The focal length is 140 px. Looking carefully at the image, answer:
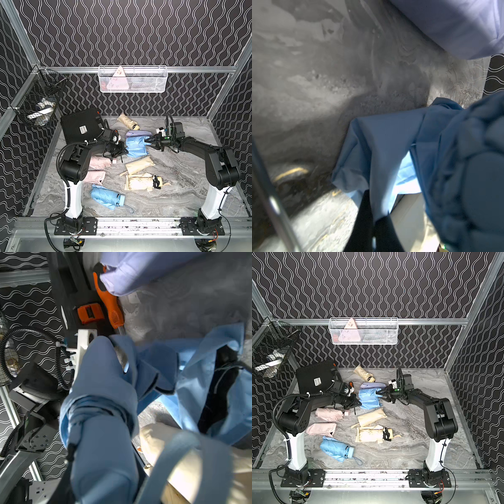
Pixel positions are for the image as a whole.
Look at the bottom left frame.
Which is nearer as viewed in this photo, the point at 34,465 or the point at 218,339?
the point at 218,339

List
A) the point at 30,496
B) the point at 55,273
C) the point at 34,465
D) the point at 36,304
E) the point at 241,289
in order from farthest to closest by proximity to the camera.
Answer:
the point at 34,465
the point at 36,304
the point at 55,273
the point at 241,289
the point at 30,496

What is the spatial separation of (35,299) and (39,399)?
53.9 centimetres

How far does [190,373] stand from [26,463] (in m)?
0.38

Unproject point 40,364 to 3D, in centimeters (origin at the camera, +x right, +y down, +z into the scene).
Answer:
(-41.4, -6.2, 62.4)

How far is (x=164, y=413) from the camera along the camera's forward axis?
0.24m

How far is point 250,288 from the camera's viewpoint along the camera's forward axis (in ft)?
0.36

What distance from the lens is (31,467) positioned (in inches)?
25.47

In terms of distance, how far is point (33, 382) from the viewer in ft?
0.81

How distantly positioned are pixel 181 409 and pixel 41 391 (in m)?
0.25

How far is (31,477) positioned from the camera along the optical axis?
66.7 cm

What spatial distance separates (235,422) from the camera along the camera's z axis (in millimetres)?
130

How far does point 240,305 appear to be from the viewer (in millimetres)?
118

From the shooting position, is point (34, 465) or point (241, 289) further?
point (34, 465)

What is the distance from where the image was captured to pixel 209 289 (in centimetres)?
13.2

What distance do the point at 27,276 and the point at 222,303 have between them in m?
0.72

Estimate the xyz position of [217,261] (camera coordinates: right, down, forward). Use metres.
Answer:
(0.070, -0.085, 0.121)
